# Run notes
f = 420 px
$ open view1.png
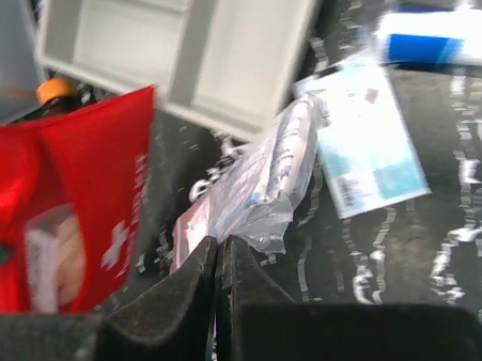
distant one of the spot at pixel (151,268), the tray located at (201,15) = The spot at pixel (151,268).
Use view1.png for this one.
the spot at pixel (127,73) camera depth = 367 mm.
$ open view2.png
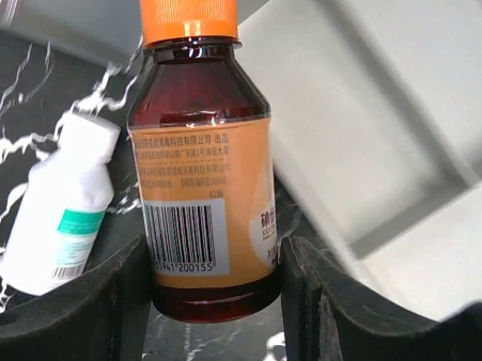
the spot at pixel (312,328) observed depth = 85 mm.
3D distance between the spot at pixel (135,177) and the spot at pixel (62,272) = 68 mm.
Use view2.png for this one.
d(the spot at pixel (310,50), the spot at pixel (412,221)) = 106 mm.
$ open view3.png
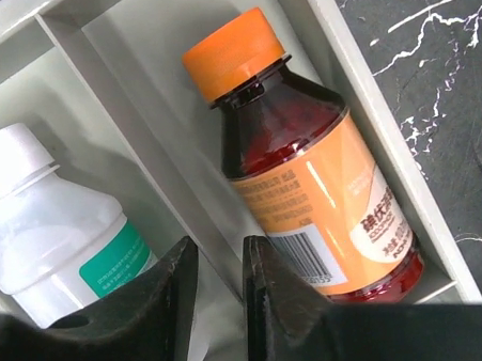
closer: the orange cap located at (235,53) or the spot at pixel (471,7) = The orange cap located at (235,53).
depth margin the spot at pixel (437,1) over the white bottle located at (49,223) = 28 mm.
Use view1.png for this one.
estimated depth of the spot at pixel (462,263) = 264 mm.
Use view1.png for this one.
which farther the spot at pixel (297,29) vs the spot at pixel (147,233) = The spot at pixel (147,233).
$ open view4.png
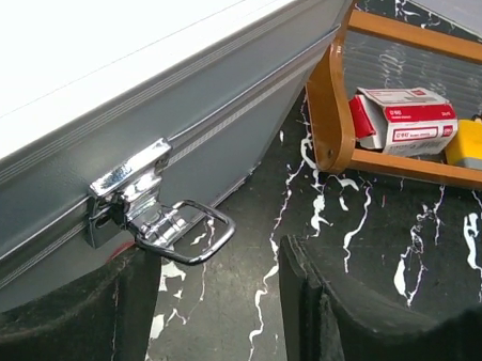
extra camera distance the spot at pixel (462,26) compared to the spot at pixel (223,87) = 367 mm.
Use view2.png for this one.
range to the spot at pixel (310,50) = 232 mm.
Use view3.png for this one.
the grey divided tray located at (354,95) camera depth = 134 mm.
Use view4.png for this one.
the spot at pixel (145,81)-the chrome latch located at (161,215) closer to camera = The spot at pixel (145,81).
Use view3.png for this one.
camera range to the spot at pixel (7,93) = 149 mm.
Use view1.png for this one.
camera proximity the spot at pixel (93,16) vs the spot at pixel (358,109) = The spot at pixel (358,109).
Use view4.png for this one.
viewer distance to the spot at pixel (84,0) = 105 mm.
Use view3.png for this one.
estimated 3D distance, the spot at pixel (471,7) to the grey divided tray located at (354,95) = 63 mm.
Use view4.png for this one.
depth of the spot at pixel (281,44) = 152 mm.
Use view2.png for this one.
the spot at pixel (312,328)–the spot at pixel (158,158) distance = 61 mm.
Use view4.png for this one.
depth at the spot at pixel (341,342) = 62 mm.
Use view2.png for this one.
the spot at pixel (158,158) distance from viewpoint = 116 mm.
